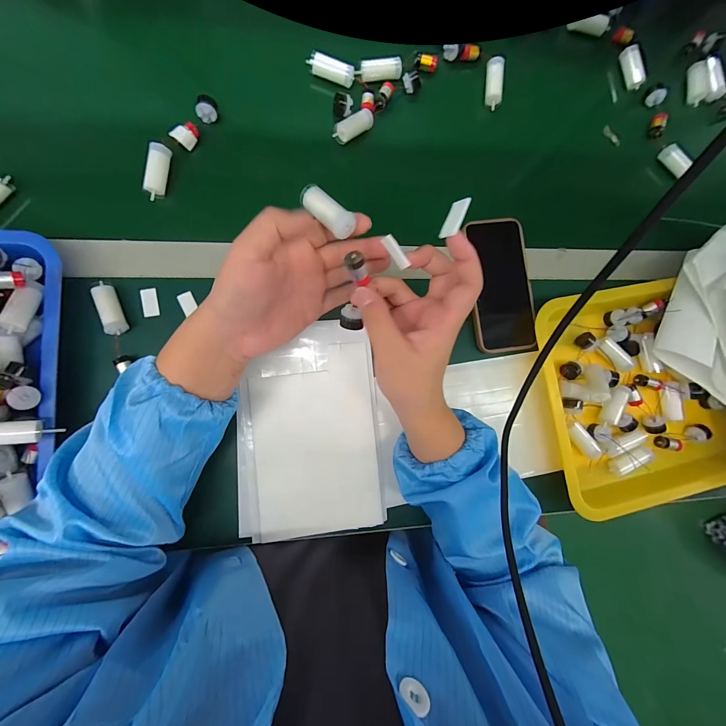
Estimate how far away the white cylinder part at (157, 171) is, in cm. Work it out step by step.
Endpoints: (161, 143), (152, 201)
Physical span ~ 6.4 cm
Span in pixels = sqrt((161 - 152)**2 + (201 - 143)**2) = 59 px
Focal length ~ 320 px
Depth = focal length * physical span / span in pixels = 320 * 6.4 / 59 = 34.7 cm
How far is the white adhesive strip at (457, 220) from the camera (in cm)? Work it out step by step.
Endpoints: (464, 198), (446, 238)
Physical span ~ 3.3 cm
Span in pixels = sqrt((464 - 446)**2 + (238 - 198)**2) = 44 px
Depth = focal length * physical span / span in pixels = 320 * 3.3 / 44 = 24.0 cm
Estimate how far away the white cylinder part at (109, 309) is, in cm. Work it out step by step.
Endpoints: (99, 281), (120, 335)
Physical span ~ 6.0 cm
Span in pixels = sqrt((120 - 99)**2 + (335 - 281)**2) = 58 px
Depth = focal length * physical span / span in pixels = 320 * 6.0 / 58 = 33.1 cm
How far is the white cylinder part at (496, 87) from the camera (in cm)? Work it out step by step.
Endpoints: (496, 56), (492, 111)
Physical span ~ 7.2 cm
Span in pixels = sqrt((496 - 492)**2 + (111 - 56)**2) = 55 px
Depth = focal length * physical span / span in pixels = 320 * 7.2 / 55 = 41.9 cm
